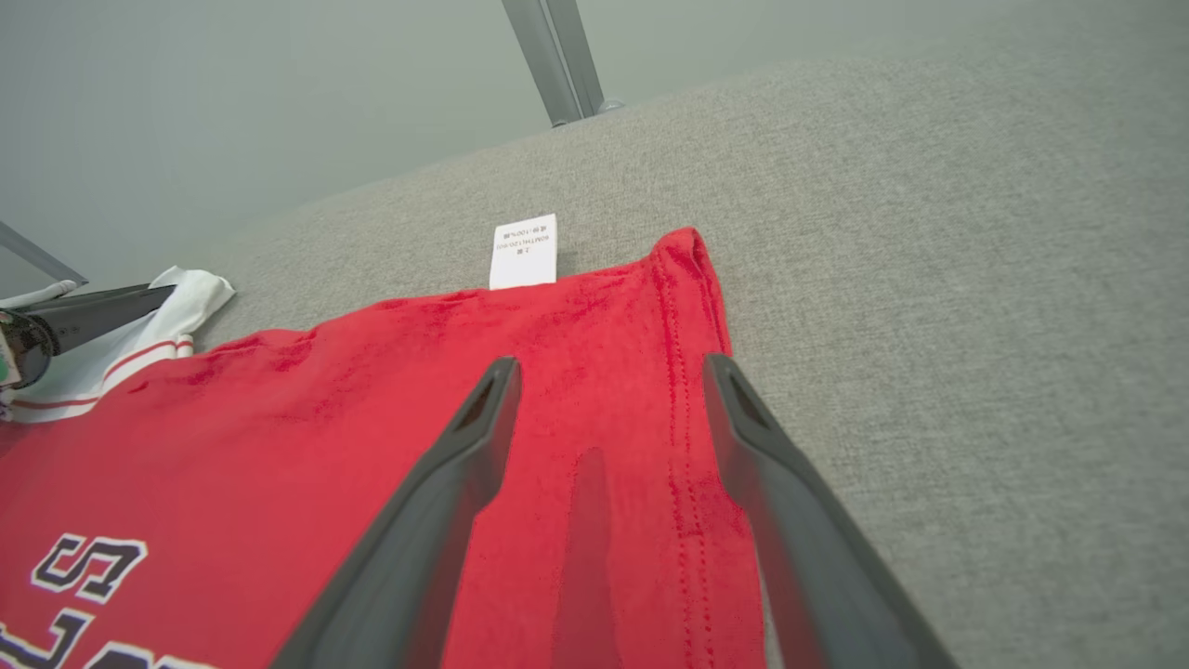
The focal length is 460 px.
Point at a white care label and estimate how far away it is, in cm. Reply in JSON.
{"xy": [526, 240], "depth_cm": 18.1}
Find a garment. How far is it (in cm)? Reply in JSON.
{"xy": [220, 477], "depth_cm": 17.2}
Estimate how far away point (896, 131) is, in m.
0.191
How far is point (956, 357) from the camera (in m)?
0.126
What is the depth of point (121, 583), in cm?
15.9
